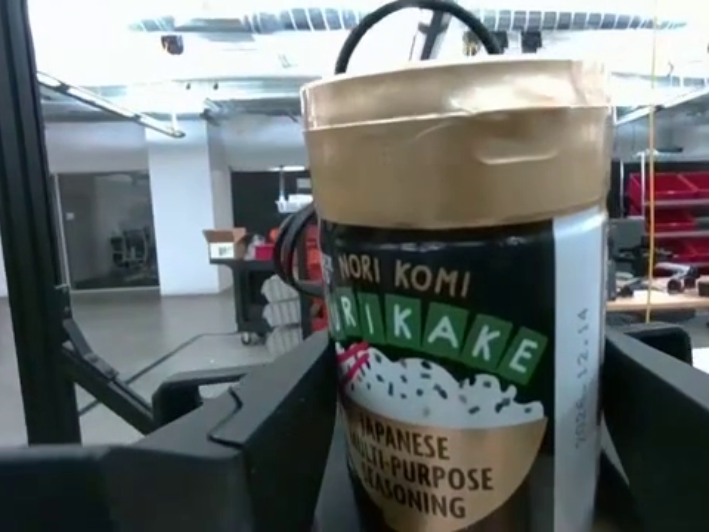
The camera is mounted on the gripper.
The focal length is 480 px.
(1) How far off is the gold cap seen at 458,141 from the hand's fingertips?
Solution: About 5.5 cm.
